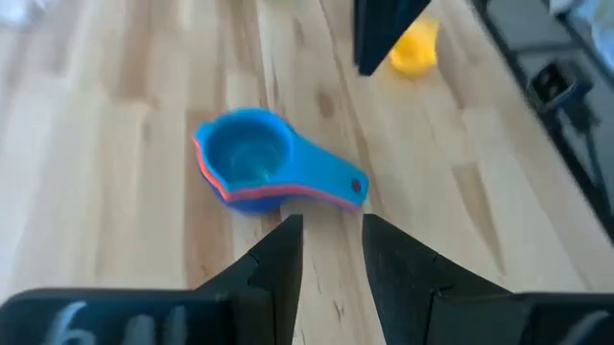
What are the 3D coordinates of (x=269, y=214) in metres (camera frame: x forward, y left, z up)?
(0.289, 0.037, -0.036)

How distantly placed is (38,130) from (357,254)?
33.8cm

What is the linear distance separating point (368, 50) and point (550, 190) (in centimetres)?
25.6

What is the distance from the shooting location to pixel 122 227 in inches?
10.74

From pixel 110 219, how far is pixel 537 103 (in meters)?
0.473

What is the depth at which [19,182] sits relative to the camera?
0.284 meters

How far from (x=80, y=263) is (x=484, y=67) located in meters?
0.492

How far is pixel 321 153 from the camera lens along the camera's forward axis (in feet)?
0.804

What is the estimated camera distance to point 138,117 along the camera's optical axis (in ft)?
1.072

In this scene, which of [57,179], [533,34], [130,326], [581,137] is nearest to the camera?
[130,326]

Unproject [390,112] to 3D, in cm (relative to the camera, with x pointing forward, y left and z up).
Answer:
(35.5, -9.4, 7.2)

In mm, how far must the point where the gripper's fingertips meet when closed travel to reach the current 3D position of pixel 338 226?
182

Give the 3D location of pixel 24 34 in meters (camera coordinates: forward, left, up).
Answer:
(0.366, 0.337, 0.166)

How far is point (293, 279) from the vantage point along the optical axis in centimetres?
7.6

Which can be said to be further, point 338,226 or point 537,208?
point 537,208

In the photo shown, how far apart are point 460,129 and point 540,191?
10.3 centimetres

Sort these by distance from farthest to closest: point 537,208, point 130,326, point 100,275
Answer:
1. point 537,208
2. point 100,275
3. point 130,326

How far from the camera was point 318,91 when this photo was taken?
1.185 ft

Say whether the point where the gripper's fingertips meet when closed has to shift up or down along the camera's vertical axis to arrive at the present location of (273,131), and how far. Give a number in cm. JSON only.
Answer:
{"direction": "up", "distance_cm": 5.5}

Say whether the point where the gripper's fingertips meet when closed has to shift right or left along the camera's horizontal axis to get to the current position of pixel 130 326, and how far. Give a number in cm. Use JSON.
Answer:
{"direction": "left", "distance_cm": 3.1}

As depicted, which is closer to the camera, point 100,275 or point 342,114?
point 100,275

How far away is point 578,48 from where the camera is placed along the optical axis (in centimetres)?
177.0

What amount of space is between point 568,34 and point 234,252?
2.413m

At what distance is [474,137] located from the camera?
1.139ft

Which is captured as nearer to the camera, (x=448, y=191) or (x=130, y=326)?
(x=130, y=326)

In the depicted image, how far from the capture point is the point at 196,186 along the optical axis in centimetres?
29.6

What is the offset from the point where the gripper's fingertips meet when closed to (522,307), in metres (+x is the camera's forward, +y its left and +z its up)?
(-0.071, -0.017, 0.002)
